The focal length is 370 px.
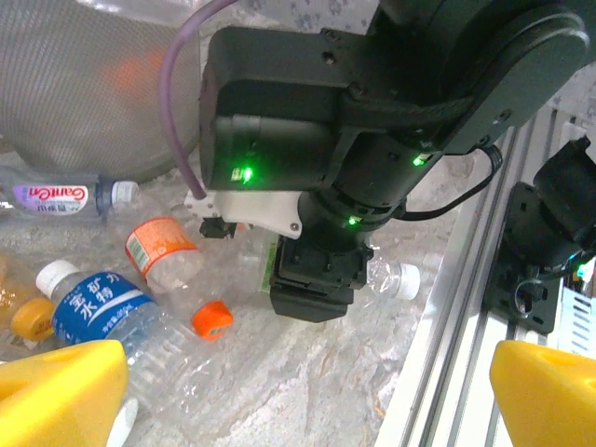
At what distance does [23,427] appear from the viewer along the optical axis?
0.203 feet

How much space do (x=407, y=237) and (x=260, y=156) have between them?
0.971 feet

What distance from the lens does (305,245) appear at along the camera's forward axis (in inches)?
9.75

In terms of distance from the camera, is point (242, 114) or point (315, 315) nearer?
point (242, 114)

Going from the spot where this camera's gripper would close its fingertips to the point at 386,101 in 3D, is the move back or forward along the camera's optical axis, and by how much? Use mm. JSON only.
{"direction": "forward", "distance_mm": 51}

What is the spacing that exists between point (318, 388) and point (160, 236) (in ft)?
0.62

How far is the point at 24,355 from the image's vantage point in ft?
0.98

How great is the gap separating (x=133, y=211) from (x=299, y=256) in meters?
0.18

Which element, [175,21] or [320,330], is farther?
[320,330]

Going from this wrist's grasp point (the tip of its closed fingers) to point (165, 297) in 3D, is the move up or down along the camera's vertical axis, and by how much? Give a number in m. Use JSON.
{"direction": "down", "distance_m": 0.024}

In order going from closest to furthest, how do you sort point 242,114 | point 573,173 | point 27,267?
point 242,114
point 573,173
point 27,267

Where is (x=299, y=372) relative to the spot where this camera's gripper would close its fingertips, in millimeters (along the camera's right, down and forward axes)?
(-4, 95, 224)

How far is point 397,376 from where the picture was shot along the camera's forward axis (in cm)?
32.6

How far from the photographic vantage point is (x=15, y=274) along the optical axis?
0.30 meters

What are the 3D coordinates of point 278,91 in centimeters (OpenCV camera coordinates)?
(-0.9, -5.0, 13.7)

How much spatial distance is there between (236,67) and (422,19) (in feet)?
0.23

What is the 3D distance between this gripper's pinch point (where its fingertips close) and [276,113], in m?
0.10

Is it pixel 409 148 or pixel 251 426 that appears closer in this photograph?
pixel 409 148

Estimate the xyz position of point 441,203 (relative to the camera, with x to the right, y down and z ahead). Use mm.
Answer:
(171, -25, 448)

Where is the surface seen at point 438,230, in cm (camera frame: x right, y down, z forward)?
(15.8, 0.7, 42.5)

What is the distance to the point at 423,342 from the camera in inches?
13.72

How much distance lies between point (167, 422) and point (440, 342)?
25.3 cm

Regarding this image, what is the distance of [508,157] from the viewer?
1.701 feet

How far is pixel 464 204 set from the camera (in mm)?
455

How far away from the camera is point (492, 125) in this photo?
14.6 centimetres

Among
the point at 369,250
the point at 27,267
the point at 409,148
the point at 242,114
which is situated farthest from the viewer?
the point at 27,267

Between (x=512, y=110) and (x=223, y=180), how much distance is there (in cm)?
12.0
